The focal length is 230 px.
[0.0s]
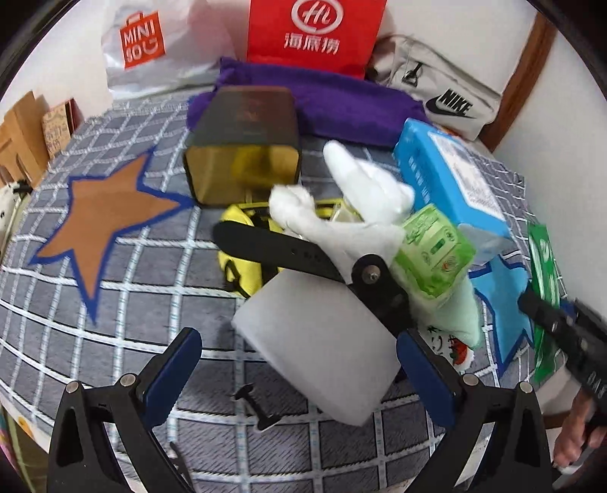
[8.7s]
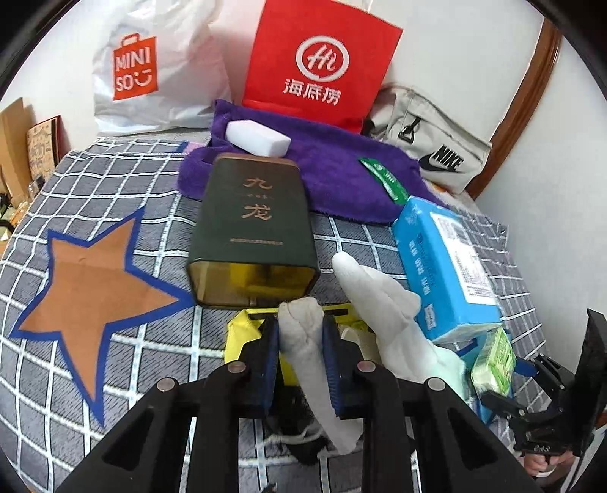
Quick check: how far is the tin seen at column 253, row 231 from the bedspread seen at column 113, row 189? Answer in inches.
8.4
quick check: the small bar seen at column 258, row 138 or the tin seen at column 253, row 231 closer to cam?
tin
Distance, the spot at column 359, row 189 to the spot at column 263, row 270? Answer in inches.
8.9
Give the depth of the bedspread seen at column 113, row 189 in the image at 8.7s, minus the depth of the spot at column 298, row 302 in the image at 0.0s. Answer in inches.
3.6
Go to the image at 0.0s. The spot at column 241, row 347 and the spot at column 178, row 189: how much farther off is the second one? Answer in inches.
1.9
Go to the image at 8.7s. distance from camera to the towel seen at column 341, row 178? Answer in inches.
12.2
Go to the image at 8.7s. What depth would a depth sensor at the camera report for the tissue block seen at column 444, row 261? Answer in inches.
7.4
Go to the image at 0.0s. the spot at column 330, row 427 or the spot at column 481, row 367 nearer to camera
spot at column 330, row 427
